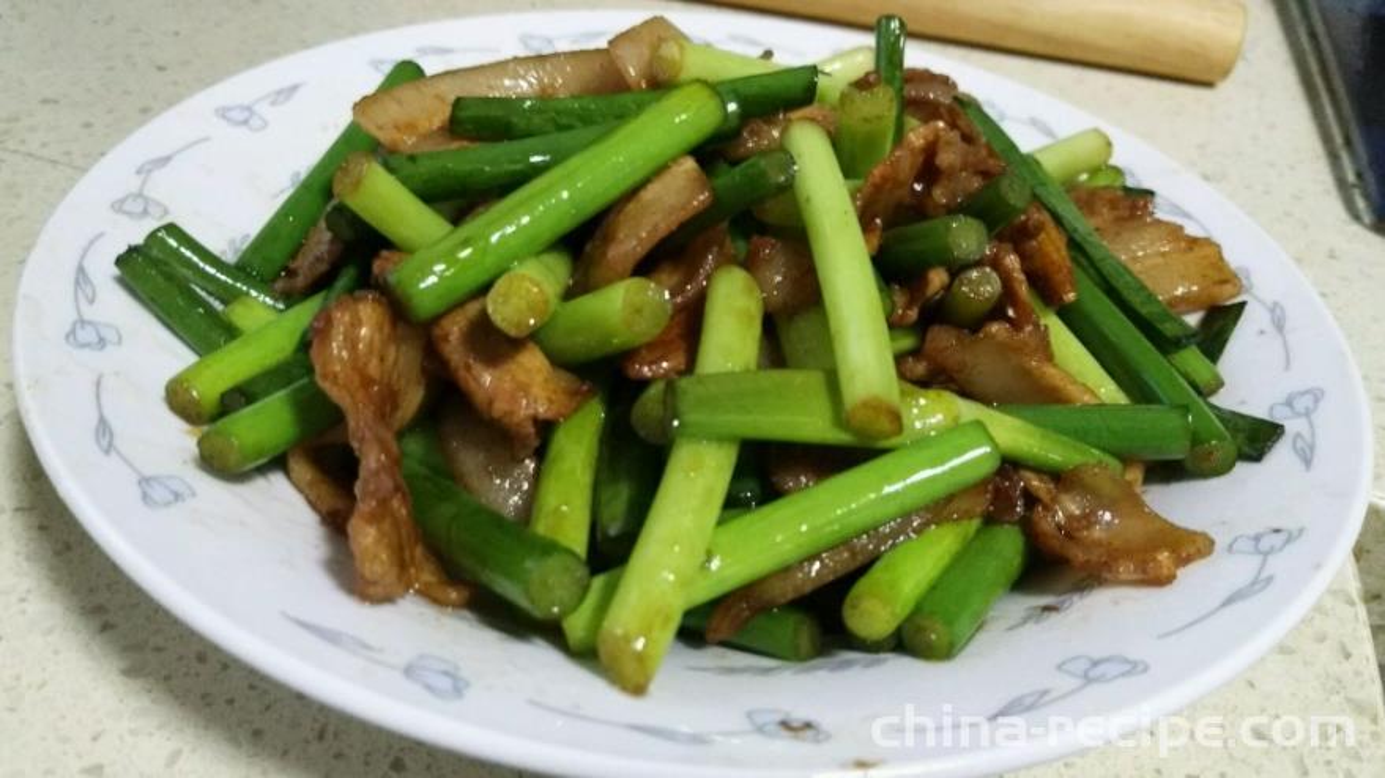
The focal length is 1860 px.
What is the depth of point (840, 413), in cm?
29.8
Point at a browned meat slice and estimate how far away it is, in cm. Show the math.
Pixel: (374, 421)
Endpoints: (355, 295), (402, 594)
Size in the image = √((402 - 355)² + (594 - 295)²) = 303 px
Actual size ≈ 4.7 cm
Distance = focal length × actual size / size in the image = 1860 × 4.7 / 303 = 28.9 cm
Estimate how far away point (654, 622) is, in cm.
27.2
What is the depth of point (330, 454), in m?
0.313
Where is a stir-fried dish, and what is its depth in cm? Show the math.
Pixel: (716, 348)
Endpoints: (125, 277), (1275, 427)
Size in the image = √((1275 - 125)² + (427 - 277)²) = 1160 px
Actual size ≈ 19.4 cm
Distance = focal length × actual size / size in the image = 1860 × 19.4 / 1160 = 31.1 cm
